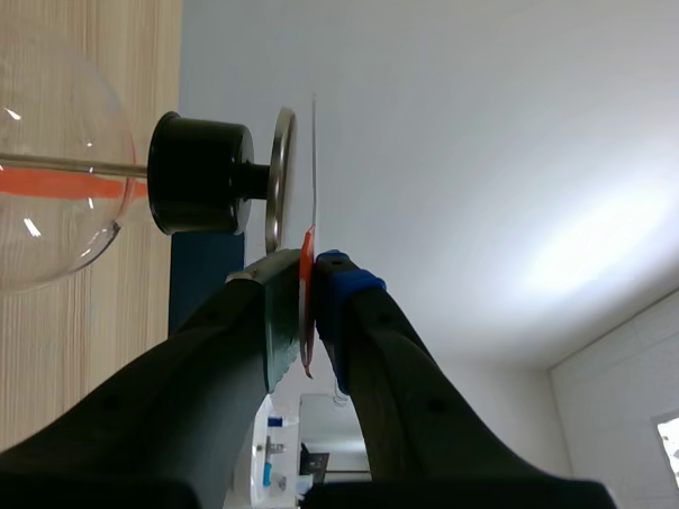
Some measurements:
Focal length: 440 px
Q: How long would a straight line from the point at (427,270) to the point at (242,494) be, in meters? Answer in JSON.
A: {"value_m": 1.517}
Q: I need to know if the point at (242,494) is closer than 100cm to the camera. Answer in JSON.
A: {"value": false}
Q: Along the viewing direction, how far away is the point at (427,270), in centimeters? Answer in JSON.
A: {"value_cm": 183.1}
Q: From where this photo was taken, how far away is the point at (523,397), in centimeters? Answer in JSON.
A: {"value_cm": 268.9}
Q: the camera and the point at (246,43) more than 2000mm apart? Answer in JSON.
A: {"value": false}
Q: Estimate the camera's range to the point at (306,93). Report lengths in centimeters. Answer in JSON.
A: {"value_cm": 112.4}
